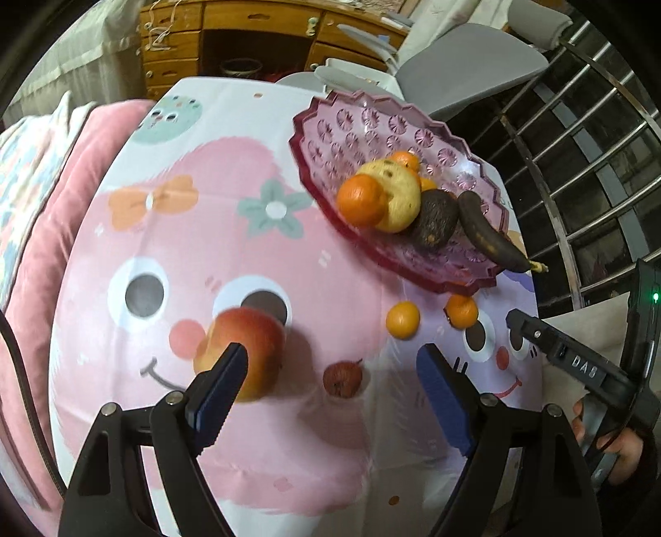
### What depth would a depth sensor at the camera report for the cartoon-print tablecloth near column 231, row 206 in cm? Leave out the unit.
23.4

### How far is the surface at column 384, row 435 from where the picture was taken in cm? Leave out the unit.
20.4

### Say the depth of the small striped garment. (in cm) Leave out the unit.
not visible

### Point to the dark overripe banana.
column 486, row 235

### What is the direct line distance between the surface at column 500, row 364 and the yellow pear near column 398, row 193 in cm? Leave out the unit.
25.9

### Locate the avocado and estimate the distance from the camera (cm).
column 435, row 223, 23.4 centimeters

